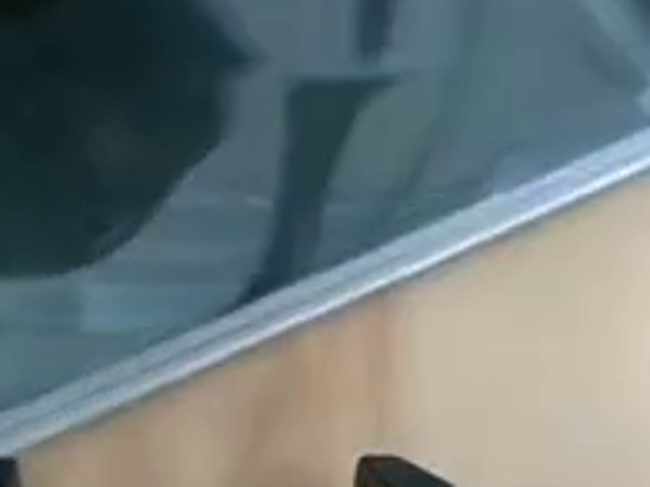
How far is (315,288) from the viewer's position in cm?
11.8

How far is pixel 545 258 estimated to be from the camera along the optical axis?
0.410ft

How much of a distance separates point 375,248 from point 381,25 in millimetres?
29

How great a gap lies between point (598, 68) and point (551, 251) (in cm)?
2.5

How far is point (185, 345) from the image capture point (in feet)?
0.367

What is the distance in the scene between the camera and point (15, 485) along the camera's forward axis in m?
0.099

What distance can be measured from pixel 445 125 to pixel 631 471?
0.140 ft

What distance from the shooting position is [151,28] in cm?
12.7

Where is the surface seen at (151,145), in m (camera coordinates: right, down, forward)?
(-0.020, -0.011, 0.121)

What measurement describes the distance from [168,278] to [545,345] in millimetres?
40

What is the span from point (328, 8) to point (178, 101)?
0.022 metres

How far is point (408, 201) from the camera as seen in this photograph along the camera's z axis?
124mm

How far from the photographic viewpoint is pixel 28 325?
10.9 cm

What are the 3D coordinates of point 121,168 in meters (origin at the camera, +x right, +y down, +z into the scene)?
(-0.023, -0.008, 0.119)

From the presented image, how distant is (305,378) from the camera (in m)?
0.114

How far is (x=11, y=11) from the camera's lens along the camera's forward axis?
12.4cm

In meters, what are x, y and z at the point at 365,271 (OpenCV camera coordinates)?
(0.004, 0.003, 0.120)
